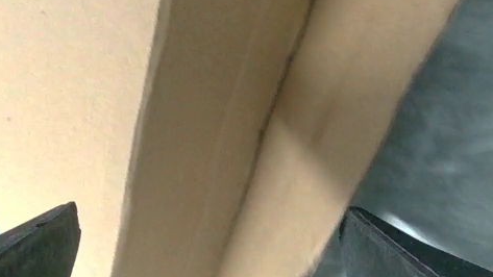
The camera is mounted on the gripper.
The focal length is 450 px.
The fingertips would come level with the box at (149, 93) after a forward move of 0.8in.
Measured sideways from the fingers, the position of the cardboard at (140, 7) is 0.7in left.
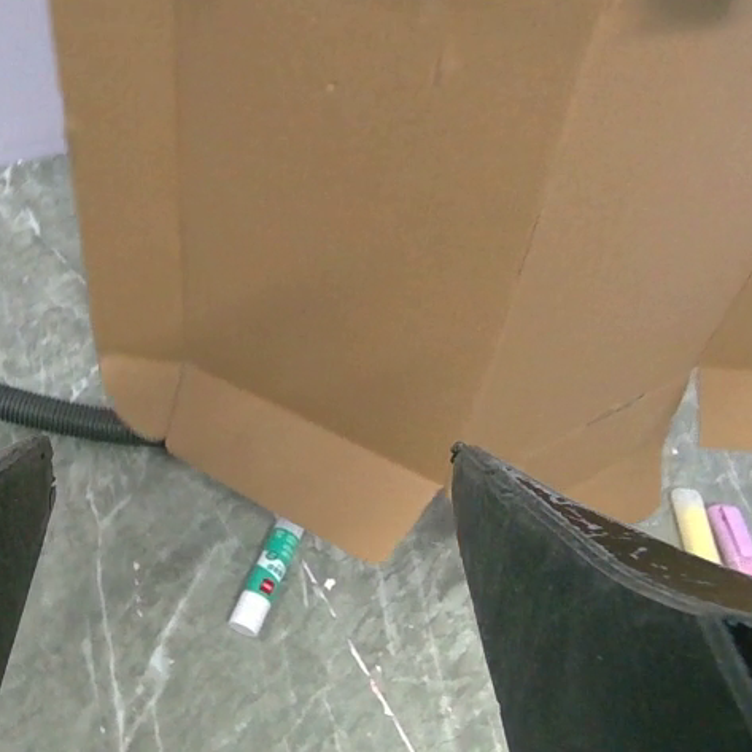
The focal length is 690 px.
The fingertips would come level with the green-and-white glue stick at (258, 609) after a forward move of 3.0in.
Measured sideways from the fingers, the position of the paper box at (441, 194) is 2.9in right.
